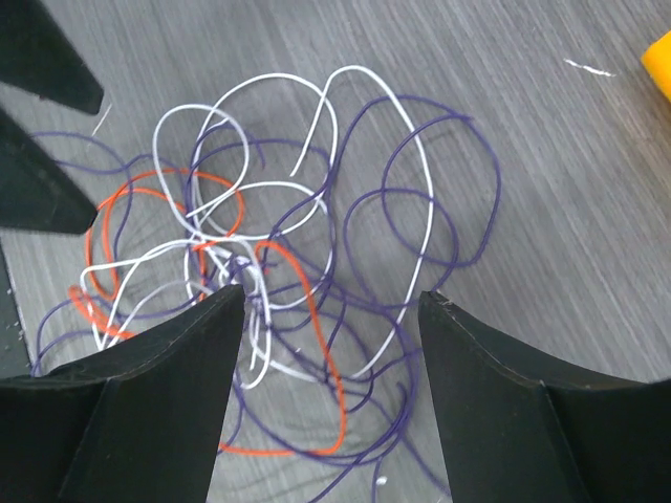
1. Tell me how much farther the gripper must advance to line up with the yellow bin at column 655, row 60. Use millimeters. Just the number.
96
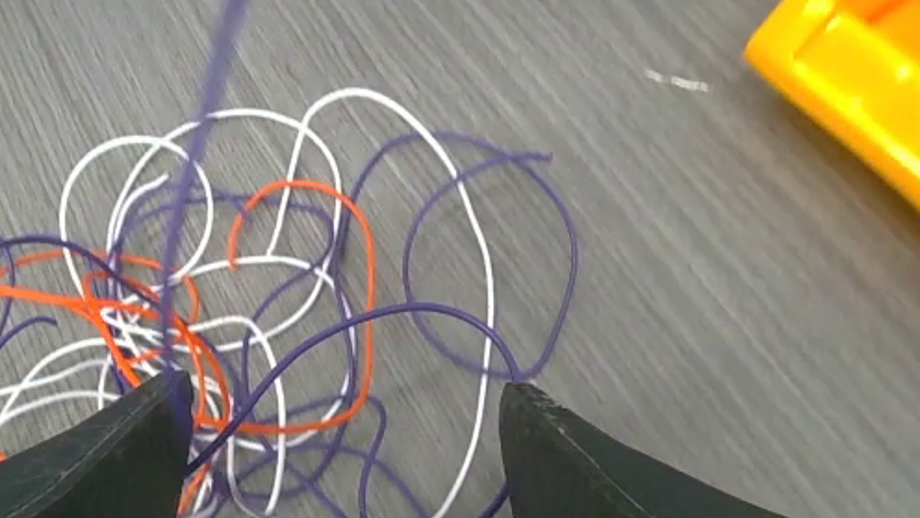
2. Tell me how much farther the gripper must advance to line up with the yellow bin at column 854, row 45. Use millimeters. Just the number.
126
